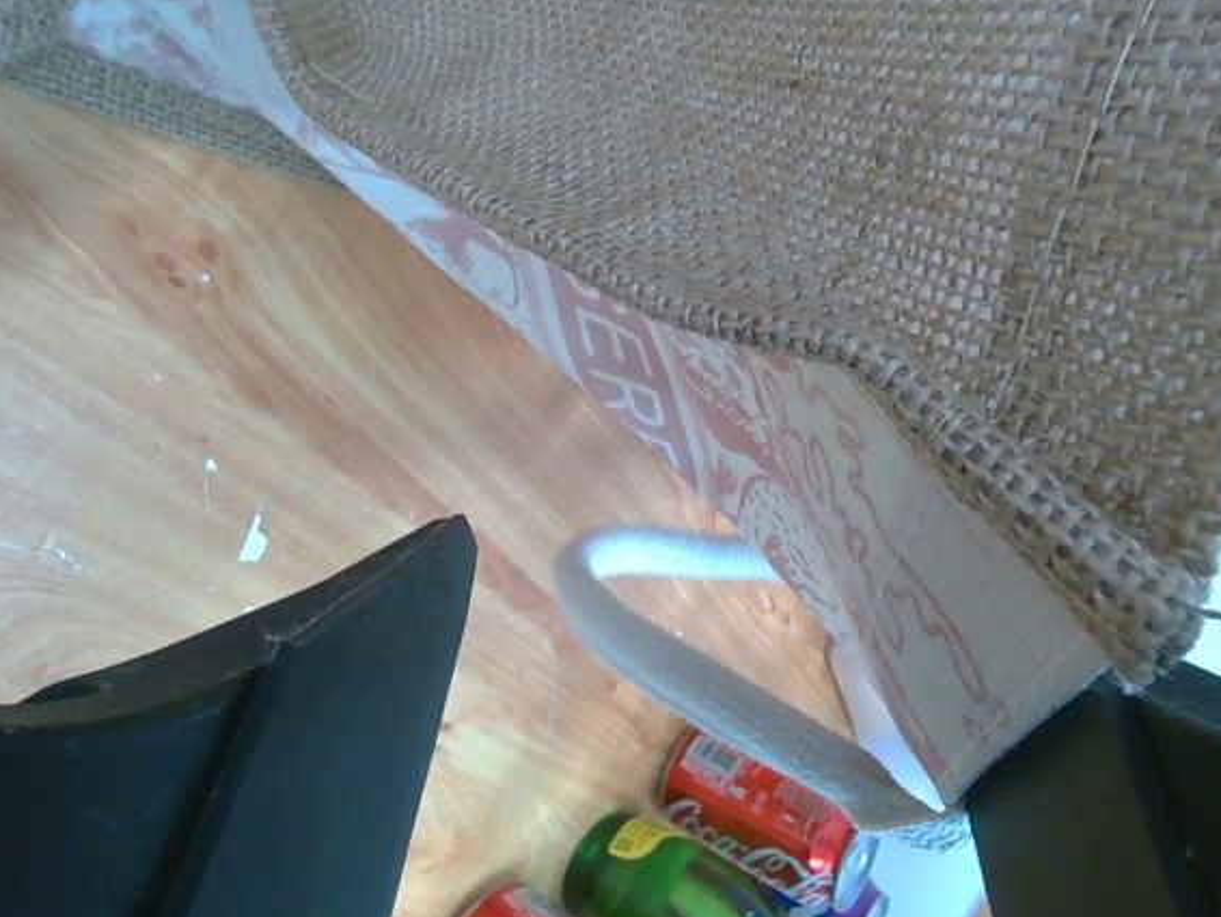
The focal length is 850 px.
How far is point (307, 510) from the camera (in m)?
0.258
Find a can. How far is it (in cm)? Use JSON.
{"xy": [794, 840], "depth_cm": 42.5}
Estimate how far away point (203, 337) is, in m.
0.221
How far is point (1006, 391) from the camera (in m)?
0.083
